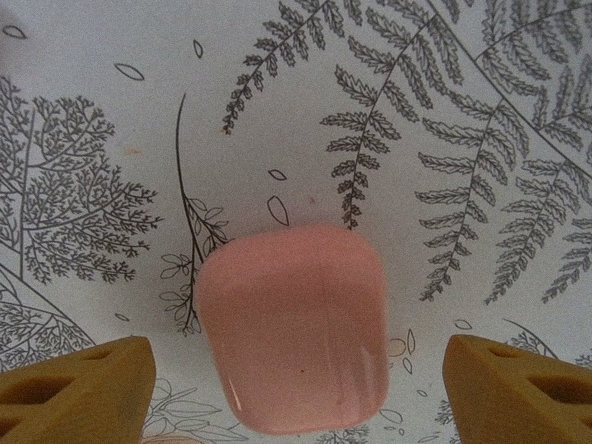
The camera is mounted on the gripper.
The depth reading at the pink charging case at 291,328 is 3.3 inches.
